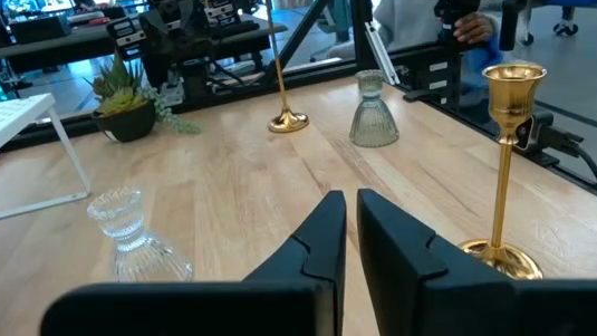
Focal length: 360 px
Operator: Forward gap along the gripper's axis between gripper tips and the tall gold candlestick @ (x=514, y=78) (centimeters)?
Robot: 10.1
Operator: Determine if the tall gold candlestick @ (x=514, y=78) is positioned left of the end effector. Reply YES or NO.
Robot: NO.
